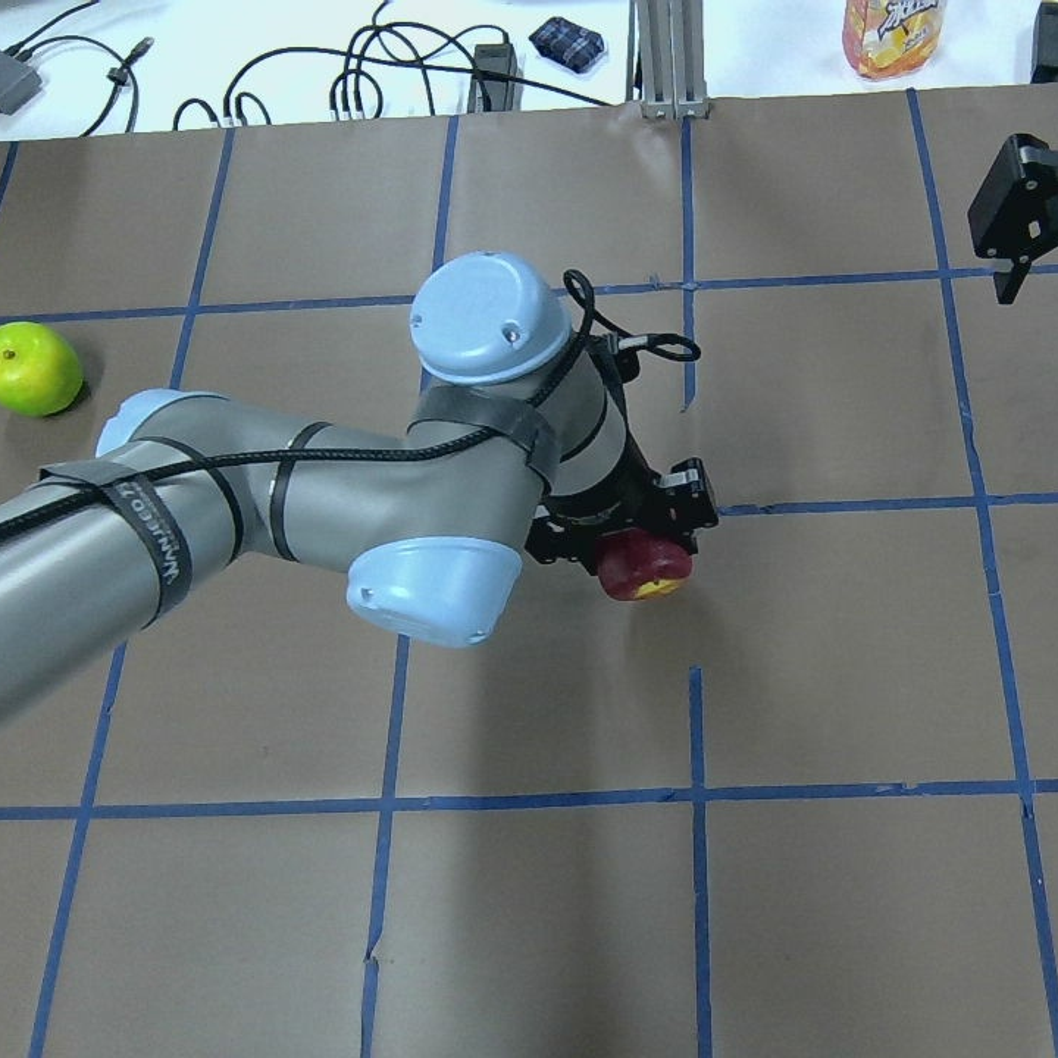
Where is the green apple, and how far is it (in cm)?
(25, 368), 90.6 cm
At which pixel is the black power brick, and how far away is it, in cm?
(497, 81), 117.8 cm
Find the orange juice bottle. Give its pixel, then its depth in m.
(882, 38), 1.144 m
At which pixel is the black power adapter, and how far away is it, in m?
(1052, 59), 1.129 m
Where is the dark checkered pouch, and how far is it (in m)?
(567, 43), 1.206 m
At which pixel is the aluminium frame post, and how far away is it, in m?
(666, 52), 0.992 m
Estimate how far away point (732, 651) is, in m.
0.83
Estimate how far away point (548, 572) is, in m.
0.87
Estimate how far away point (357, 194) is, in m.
1.05
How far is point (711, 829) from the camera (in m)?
0.77
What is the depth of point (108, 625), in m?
0.42
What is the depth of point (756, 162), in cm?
104.0
